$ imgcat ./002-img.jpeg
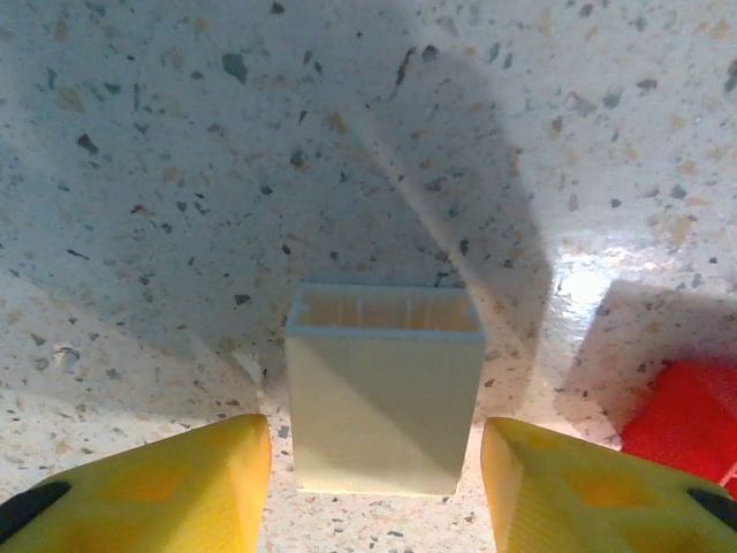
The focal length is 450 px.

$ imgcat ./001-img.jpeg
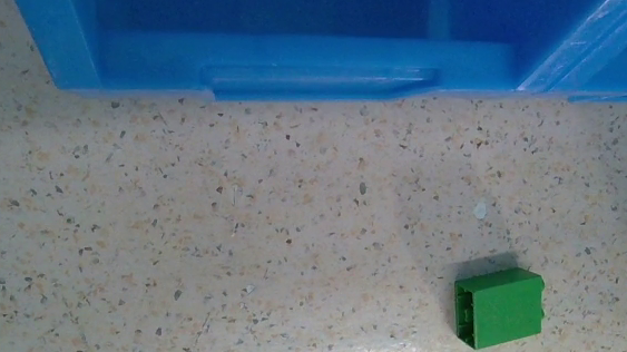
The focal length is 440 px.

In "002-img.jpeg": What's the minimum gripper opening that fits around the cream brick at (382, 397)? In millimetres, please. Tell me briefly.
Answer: About 32 mm.
